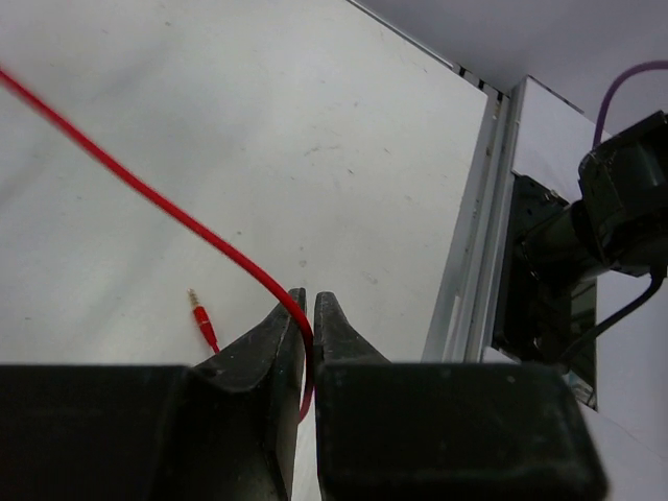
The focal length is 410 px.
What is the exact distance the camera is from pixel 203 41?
1.136 feet

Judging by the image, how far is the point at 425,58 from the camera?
0.47 m

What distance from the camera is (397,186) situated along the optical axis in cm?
35.6

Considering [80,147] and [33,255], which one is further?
[80,147]

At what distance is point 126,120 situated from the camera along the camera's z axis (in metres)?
0.28

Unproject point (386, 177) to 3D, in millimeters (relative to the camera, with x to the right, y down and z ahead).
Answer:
(53, -66, 356)

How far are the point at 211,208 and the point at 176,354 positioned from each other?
10.1 centimetres

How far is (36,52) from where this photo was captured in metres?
0.28

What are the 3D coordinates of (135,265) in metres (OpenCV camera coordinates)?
(-0.113, 0.007, 0.243)

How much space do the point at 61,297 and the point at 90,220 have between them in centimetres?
5.0

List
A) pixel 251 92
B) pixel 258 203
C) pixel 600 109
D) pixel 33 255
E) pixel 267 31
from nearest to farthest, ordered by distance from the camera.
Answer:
pixel 33 255, pixel 258 203, pixel 251 92, pixel 267 31, pixel 600 109

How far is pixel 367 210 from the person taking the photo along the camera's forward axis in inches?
13.02

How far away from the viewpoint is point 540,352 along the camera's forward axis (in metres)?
0.33

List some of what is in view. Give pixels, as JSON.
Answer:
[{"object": "cord", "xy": [167, 210]}]

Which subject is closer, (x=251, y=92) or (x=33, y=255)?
(x=33, y=255)

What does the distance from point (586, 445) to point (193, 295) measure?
9.35 inches

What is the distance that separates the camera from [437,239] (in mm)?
346

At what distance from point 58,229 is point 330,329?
0.679 feet
